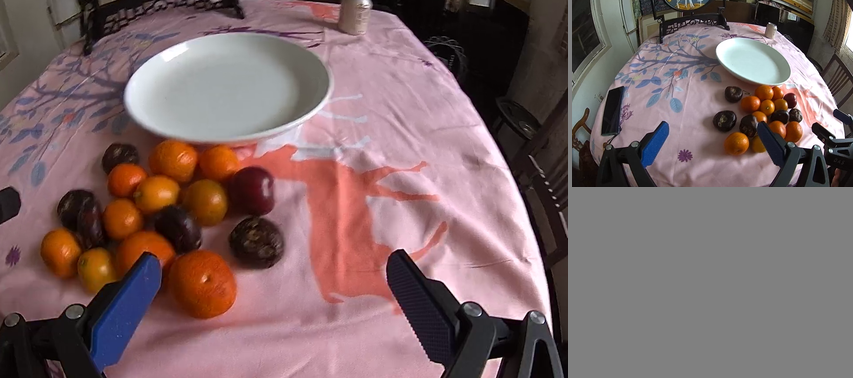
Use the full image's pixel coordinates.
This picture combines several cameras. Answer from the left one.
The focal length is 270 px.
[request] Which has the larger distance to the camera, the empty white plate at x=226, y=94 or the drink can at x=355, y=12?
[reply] the drink can
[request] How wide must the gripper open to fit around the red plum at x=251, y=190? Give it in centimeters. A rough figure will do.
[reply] about 4cm
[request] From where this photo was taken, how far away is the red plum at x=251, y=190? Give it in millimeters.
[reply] about 202mm
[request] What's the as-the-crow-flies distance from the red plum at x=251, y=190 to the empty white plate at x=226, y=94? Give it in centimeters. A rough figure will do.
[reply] about 17cm
